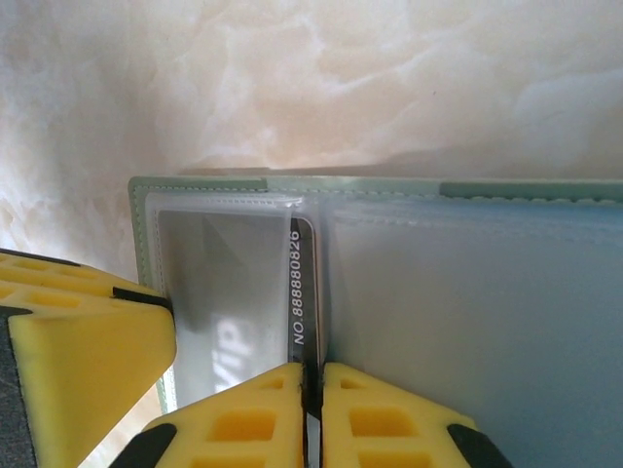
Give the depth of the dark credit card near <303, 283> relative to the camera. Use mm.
The estimated depth of the dark credit card near <303, 283> from the camera is 91 millimetres.

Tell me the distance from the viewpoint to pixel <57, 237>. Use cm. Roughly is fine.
From the viewpoint of this photo, pixel <57, 237> is 17 centimetres away.

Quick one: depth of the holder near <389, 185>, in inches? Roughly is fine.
Measured from the camera, the holder near <389, 185> is 3 inches away.

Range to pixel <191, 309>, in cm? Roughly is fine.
Pixel <191, 309> has a depth from the camera of 12 centimetres.

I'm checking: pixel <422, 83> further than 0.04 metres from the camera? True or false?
true

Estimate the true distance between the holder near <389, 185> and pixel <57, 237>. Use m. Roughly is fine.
A straight line from the holder near <389, 185> to pixel <57, 237> would be 0.16 metres long.

